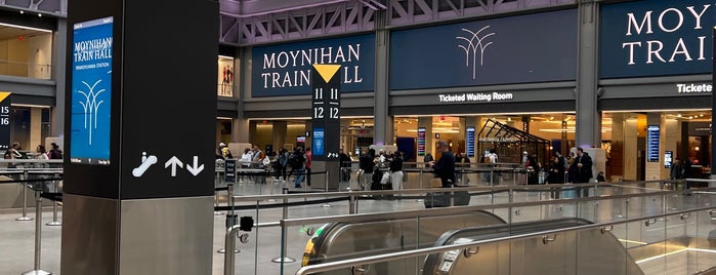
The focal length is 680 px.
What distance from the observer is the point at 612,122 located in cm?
3000

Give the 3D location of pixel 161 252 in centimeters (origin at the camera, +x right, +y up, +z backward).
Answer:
(-132, -78, -461)

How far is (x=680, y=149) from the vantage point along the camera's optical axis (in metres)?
29.0

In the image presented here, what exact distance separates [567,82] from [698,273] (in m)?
20.3

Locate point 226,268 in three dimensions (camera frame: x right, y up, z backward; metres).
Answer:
(-1.13, -1.12, -5.88)

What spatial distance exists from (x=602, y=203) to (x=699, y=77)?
1954cm

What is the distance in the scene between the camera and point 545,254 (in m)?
5.98

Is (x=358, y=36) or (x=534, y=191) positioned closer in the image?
(x=534, y=191)

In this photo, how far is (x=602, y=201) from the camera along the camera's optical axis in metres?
8.31

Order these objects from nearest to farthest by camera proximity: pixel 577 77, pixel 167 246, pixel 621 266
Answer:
1. pixel 167 246
2. pixel 621 266
3. pixel 577 77

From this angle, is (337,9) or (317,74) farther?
(337,9)

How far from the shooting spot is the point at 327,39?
37188mm

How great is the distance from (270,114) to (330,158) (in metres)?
20.6

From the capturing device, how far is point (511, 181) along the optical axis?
2327cm

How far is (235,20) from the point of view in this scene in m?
41.1

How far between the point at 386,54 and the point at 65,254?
30100 mm

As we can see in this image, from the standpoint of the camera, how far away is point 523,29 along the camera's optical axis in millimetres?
29672

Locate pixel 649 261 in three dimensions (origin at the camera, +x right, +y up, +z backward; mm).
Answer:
(3498, -1479, -8203)

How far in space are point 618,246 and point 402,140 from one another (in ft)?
96.8

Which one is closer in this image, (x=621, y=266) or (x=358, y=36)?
(x=621, y=266)

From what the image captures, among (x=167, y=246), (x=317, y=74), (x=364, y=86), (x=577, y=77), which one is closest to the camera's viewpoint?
(x=167, y=246)

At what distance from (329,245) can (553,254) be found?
7.05 ft

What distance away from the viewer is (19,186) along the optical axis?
14.1 meters
